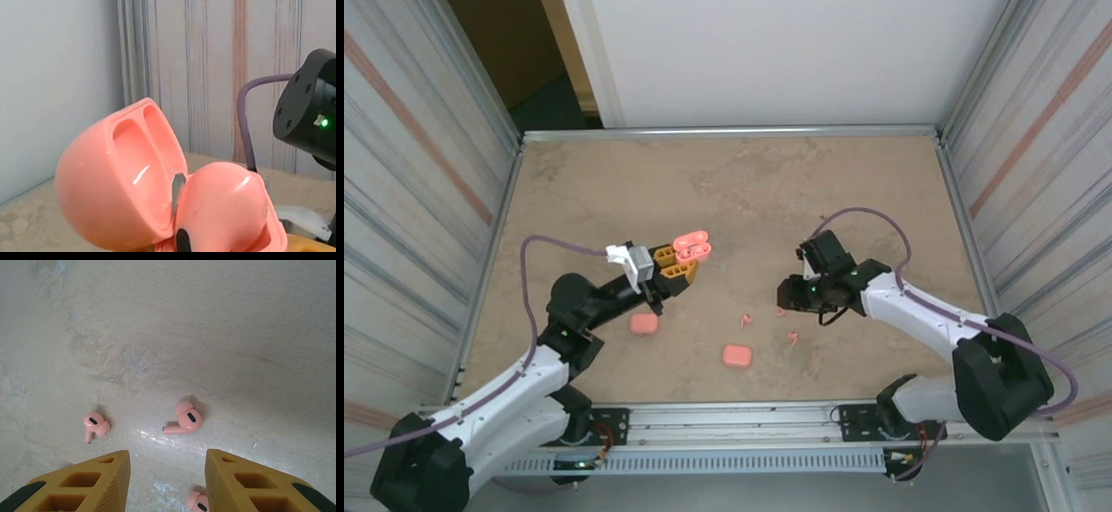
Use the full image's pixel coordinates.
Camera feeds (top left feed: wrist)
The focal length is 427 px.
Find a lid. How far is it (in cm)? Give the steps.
Position in the image: (117, 179)
Edges: (94, 124), (153, 243)
Size in pixels = √((153 - 94)² + (243 - 124)²) = 133 px
True size ≈ 2.2 cm
Distance = focal length · true size / size in pixels = 427 · 2.2 / 133 = 7.1 cm
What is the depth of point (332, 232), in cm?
30.9
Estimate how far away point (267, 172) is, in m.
0.77
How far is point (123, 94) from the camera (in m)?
1.03
